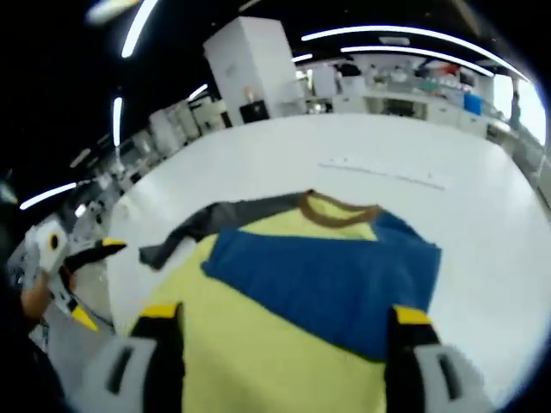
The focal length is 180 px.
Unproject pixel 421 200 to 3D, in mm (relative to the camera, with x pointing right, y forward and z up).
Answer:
(235, 240, 40)

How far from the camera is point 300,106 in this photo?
2.473m

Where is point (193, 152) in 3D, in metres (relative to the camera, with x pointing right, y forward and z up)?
(-0.601, 1.039, 0.476)

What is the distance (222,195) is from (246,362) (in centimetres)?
36.3

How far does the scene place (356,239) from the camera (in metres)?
0.217

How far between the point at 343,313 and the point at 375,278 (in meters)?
0.052

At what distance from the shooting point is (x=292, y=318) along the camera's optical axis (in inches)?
6.66

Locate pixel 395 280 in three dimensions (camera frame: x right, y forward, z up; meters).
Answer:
(0.120, 0.160, -0.060)

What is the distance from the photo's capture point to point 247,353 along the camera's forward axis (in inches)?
5.96

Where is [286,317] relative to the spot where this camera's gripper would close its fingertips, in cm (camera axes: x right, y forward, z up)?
(-0.8, 4.5, -4.3)

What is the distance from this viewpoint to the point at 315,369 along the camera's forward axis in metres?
0.125

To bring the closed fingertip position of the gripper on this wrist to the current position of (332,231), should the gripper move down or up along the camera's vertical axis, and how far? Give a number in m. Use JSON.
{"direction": "up", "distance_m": 0.044}

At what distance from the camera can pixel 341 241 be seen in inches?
8.73

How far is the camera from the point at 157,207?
520mm

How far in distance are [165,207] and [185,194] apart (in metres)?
0.080

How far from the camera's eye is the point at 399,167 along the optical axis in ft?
1.051

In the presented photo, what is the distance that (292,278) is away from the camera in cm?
20.2

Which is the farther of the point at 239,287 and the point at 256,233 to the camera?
the point at 256,233

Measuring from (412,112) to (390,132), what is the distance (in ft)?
8.748

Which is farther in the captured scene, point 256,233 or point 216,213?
point 216,213

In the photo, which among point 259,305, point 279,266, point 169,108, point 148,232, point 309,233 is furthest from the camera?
point 169,108

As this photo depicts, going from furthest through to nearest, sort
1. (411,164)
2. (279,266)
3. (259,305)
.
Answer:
(411,164) → (279,266) → (259,305)

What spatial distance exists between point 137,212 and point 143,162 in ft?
16.796

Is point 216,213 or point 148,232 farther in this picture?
point 148,232

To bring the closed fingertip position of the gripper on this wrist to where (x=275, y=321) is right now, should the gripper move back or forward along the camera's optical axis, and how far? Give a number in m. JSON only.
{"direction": "forward", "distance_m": 0.046}

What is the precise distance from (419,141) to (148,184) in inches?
53.17

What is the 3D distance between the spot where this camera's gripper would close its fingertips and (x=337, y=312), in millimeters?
62
